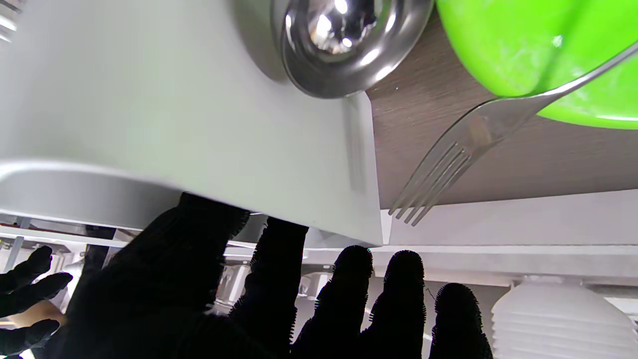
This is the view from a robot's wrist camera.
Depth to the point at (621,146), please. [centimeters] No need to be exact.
I'd estimate 20 cm.
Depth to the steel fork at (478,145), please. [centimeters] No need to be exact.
I'd estimate 10 cm.
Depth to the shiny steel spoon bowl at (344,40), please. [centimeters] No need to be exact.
I'd estimate 6 cm.
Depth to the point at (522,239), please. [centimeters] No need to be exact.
I'd estimate 30 cm.
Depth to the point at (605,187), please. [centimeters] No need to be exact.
I'd estimate 26 cm.
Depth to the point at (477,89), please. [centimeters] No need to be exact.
I'd estimate 16 cm.
